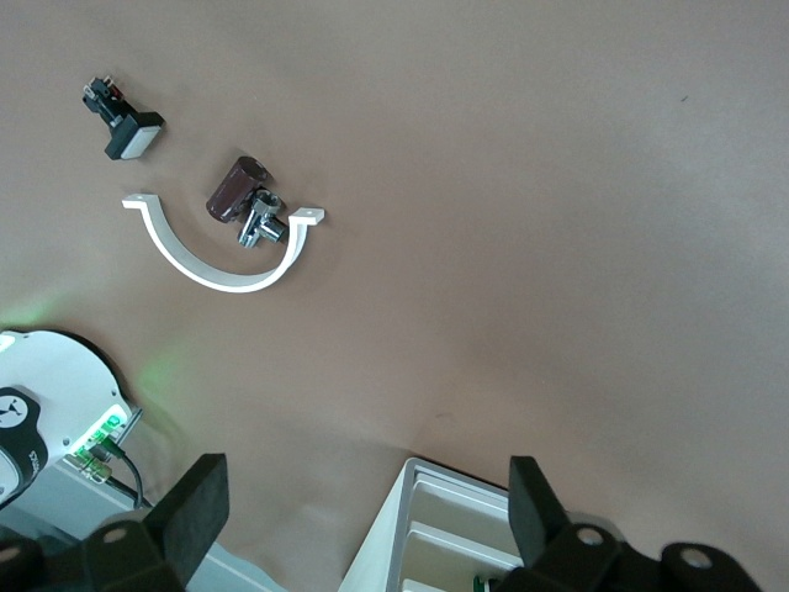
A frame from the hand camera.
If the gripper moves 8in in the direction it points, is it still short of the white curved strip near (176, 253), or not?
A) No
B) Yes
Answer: B
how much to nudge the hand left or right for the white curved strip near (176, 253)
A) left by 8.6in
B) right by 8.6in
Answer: A
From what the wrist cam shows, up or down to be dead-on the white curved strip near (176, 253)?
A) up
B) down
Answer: A
